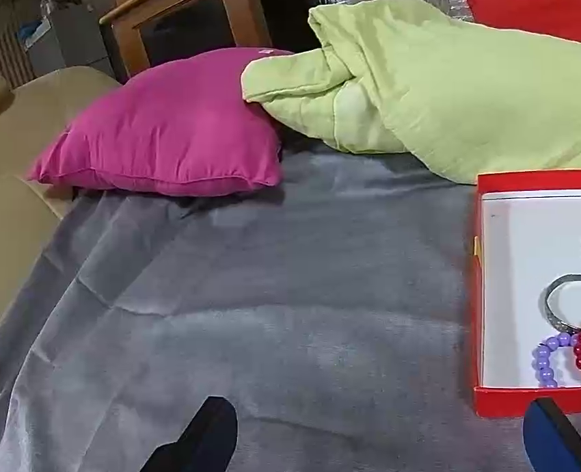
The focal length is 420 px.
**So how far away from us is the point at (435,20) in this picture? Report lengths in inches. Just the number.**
21.0

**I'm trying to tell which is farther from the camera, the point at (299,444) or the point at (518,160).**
point at (518,160)

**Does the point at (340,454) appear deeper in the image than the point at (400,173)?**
No.

